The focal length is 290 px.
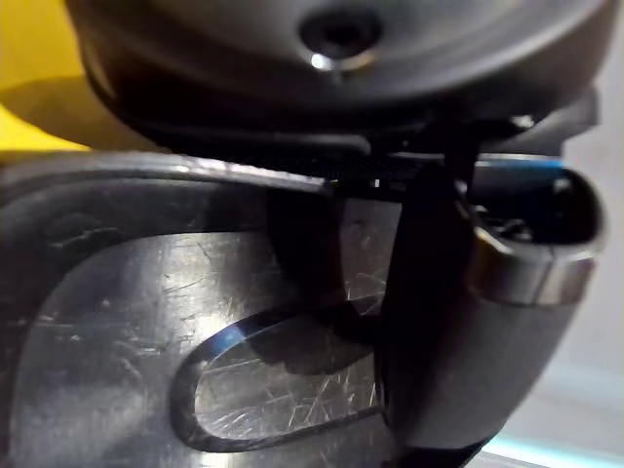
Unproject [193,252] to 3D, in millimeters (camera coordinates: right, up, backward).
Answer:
(-31, 0, -69)

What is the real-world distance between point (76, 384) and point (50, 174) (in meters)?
0.037

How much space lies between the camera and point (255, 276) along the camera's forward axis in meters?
0.073

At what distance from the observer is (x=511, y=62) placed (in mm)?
39

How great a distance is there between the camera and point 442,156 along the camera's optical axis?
0.181 feet

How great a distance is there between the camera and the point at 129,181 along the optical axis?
0.048 meters

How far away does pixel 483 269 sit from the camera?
37 mm

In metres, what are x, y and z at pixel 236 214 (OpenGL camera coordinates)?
(-0.019, 0.008, -0.064)

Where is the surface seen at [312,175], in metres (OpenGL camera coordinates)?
(-0.003, 0.017, -0.065)

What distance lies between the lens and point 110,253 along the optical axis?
0.203 feet

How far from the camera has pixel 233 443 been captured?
76 mm

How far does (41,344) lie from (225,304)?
3.4 cm

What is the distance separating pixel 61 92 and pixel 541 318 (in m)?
0.107

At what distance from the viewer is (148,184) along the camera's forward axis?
5.2cm

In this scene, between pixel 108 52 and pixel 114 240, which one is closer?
pixel 108 52

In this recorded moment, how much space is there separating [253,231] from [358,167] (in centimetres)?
2.8

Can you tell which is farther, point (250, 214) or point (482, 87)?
point (250, 214)

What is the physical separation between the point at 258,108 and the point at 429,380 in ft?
0.175

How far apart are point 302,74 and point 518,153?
0.037 meters

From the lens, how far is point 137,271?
65 mm
